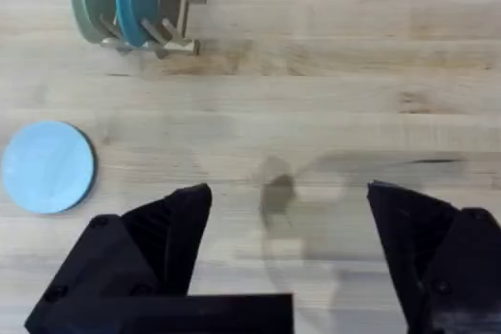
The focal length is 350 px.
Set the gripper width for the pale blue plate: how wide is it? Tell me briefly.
It measures about 0.123 metres.
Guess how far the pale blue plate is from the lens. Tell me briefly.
Approximately 0.431 metres.
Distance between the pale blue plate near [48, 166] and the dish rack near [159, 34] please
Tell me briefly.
It's about 0.216 metres.
